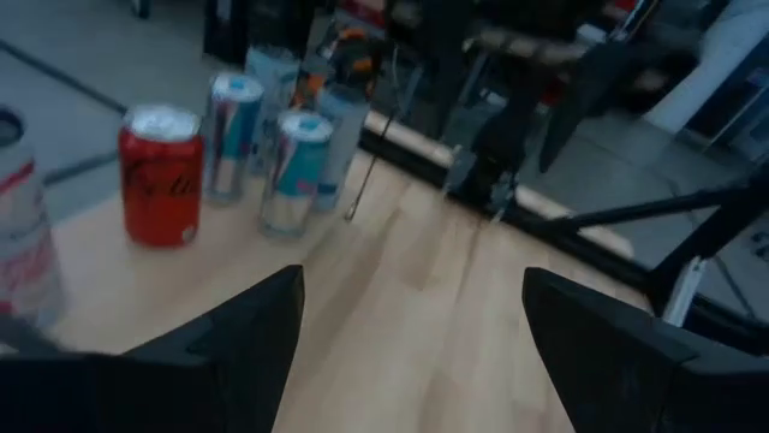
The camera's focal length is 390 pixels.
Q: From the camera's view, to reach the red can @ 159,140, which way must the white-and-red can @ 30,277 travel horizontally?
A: right
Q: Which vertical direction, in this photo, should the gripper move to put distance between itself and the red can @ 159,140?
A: down
